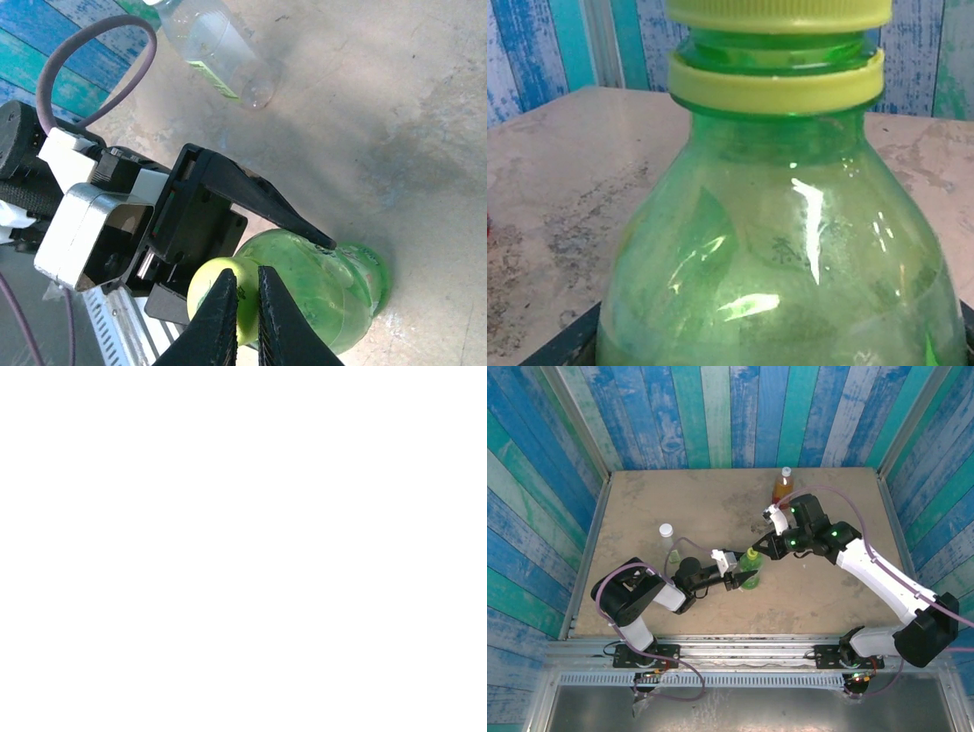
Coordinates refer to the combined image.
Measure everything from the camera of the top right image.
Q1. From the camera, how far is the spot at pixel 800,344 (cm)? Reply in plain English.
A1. In camera coordinates, the spot at pixel 800,344 has a depth of 6.4 centimeters.

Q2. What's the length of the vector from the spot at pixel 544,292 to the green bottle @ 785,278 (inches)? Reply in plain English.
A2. distance from the spot at pixel 544,292 to the green bottle @ 785,278 is roughly 12.3 inches

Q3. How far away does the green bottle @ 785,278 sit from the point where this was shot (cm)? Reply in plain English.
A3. The green bottle @ 785,278 lies at roughly 6.6 centimeters from the camera.

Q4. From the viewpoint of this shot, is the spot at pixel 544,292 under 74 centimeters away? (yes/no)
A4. Yes

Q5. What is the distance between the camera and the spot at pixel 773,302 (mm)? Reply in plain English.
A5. The range from the camera to the spot at pixel 773,302 is 66 millimeters.

